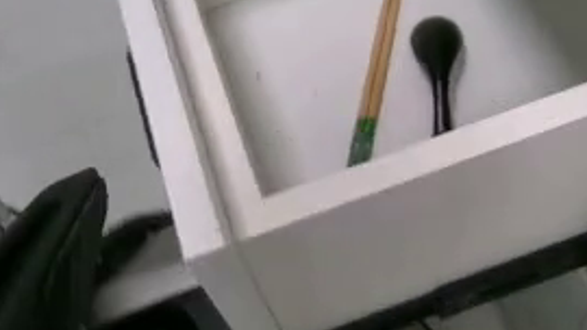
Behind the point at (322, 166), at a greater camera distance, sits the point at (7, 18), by 67.4 centimeters.
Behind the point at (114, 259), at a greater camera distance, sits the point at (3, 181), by 35.4 centimeters.
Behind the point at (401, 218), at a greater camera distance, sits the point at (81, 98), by 68.2 centimeters.
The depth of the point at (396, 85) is 51.2 centimeters.
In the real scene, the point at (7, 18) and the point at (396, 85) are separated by 86.5 centimeters, point to point.
